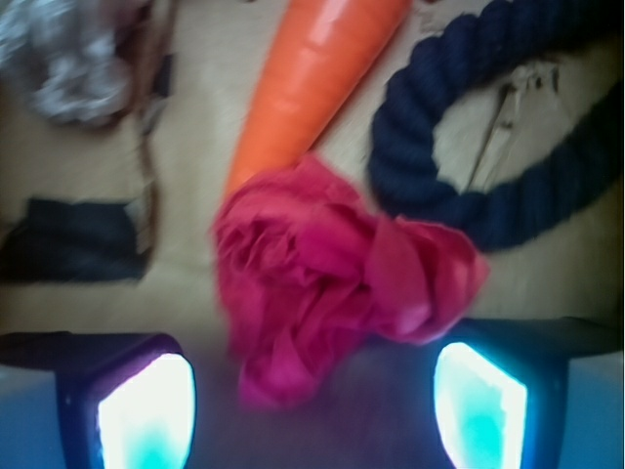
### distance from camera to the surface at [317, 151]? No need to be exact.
10 cm

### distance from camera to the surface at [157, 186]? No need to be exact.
10 cm

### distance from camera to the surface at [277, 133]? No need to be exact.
8 cm

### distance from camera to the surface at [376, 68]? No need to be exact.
9 cm

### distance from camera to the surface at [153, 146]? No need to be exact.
10 cm

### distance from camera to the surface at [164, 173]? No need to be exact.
10 cm

